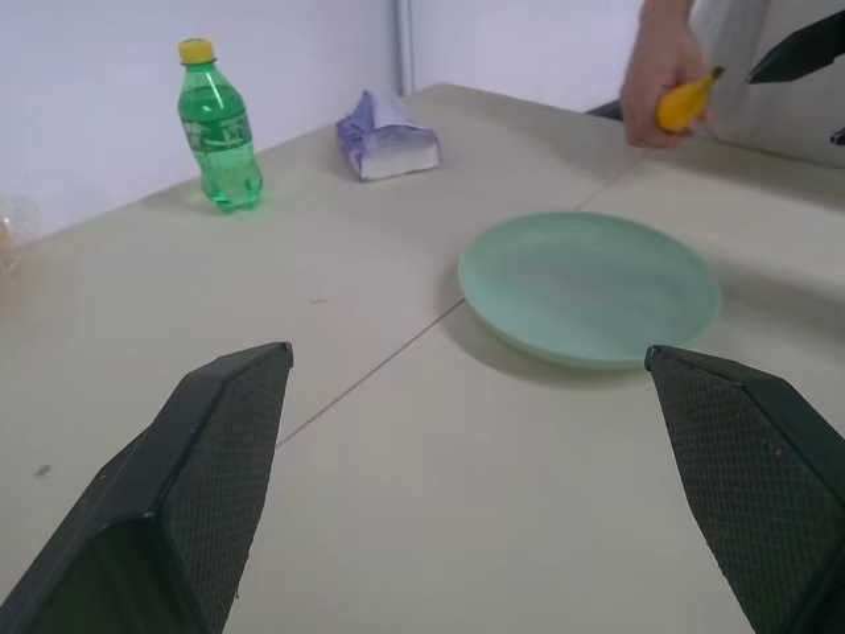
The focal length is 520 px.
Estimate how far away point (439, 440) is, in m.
0.31
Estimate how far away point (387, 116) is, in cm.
58.0
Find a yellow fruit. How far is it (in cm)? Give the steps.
Position in the image: (680, 105)
Endpoints: (684, 85), (700, 117)
Size in pixels = sqrt((700 - 684)^2 + (117 - 85)^2) = 36 px
Actual size ≈ 3.2 cm
Distance from the camera = focal length * actual size / size in pixels = 520 * 3.2 / 36 = 46.2 cm
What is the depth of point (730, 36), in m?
0.59
